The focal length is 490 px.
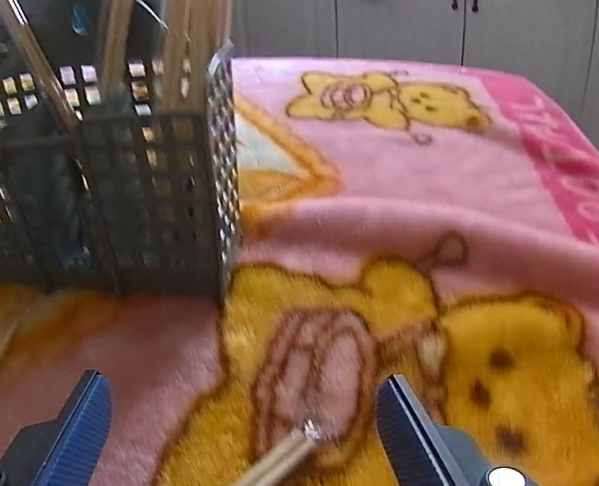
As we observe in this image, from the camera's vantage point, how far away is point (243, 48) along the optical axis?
5.304 feet

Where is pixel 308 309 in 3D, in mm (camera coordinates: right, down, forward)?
(5, 34, 249)

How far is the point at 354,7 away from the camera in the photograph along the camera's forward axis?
54.92 inches

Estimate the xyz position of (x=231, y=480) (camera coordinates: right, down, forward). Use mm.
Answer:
(-25, 92, 171)

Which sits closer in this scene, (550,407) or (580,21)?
(550,407)

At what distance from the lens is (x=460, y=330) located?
0.764 feet

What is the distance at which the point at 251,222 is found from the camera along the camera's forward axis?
0.306 m

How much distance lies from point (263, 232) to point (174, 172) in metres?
0.099

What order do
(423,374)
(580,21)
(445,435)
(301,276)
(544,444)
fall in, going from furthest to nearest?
(580,21) → (301,276) → (423,374) → (544,444) → (445,435)

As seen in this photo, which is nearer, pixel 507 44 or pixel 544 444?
pixel 544 444

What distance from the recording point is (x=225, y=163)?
24.5 cm

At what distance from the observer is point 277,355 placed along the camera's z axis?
0.224m

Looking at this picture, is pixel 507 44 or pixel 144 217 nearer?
pixel 144 217

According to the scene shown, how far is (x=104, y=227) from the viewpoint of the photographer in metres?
0.230

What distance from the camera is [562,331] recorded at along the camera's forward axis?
0.228 metres

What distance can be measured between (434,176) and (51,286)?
0.915 feet

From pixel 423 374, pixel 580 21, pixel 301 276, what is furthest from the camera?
pixel 580 21

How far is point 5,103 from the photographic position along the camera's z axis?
260 mm

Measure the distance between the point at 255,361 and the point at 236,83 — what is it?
1.366 feet

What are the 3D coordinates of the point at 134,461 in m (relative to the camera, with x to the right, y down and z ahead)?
(-0.066, 0.090, 0.176)

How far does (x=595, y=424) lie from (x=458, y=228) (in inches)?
5.59

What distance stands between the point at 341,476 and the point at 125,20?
0.245 metres

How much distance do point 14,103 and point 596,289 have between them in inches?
14.74
